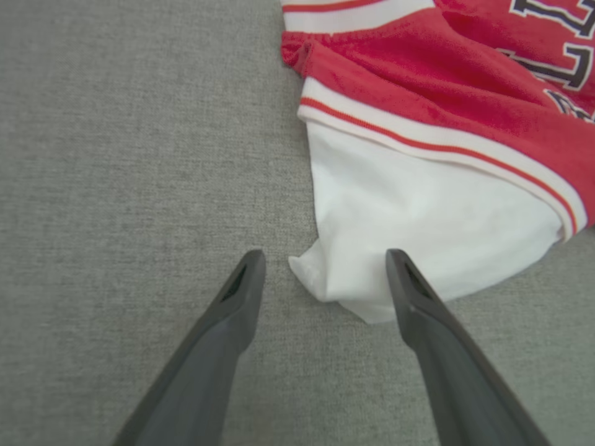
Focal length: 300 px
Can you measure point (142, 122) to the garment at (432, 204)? 0.125 m
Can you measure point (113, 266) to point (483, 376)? 0.116 m
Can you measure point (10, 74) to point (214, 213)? 0.104 m
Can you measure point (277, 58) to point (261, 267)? 0.114 m
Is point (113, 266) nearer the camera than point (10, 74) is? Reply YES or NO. YES
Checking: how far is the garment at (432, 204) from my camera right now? 0.125 m
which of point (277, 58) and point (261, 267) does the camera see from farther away Point (277, 58)
